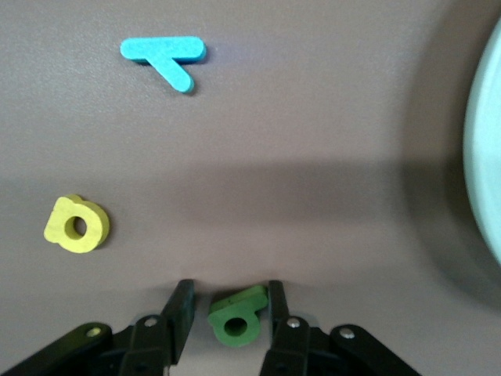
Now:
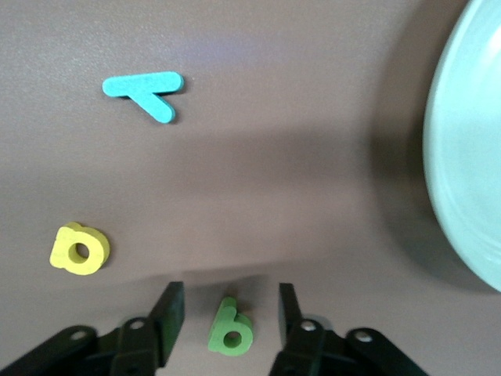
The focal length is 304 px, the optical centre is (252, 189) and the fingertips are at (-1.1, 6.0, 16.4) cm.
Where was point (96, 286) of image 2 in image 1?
[91, 268]
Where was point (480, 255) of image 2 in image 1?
out of view
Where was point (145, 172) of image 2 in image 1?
[156, 146]
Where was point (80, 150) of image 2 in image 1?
[89, 116]
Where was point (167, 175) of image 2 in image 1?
[179, 151]
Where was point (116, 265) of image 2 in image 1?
[114, 246]
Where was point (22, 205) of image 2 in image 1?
[22, 171]
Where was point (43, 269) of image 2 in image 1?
[36, 244]
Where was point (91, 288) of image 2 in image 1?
[85, 271]
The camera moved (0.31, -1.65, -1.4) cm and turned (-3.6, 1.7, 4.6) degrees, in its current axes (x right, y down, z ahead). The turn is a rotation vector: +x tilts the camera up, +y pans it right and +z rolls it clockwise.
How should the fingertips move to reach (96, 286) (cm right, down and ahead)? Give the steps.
In image 1: (91, 268)
Lens distortion: small
Corrected for the turn = (91, 268) rotated by (3.6, -1.7, -4.6) degrees = (88, 262)
Disparity in y = 262 - 286 = -24 px
Pixels from centre = 262 - 189 = 73 px
Depth = (focal length * move down - pixels from centre * move ahead) / disparity = (304 * (-1.65) - 73 * (-1.4)) / (-24) = (-501.6 - (-102.2)) / (-24) = -399.4 / (-24) = 16.6 cm
Right of the camera = (x - centre x) * depth / focal length = (96 - 252) * 16.6 / 304 = -8.5 cm
Down from the camera = (y - centre y) * depth / focal length = (286 - 189) * 16.6 / 304 = 5.3 cm
Offset = (right, down, depth) - fingertips = (-8.5, 5.3, 16.6) - (-1.1, 6.0, 16.4) = (-7.4, -0.7, 0.2) cm
Is that point where the fingertips would close? no
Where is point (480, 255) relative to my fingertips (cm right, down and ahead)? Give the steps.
In image 1: out of view, so can't triangulate
Depth ≈ 15.6 cm
Right of the camera ≈ 11.8 cm
Down from the camera ≈ 3.5 cm
Offset = (right, down, depth) - fingertips = (11.8, 3.5, 15.6) - (-1.1, 6.0, 16.4) = (12.9, -2.5, -0.8) cm
Is that point where the fingertips would close? no
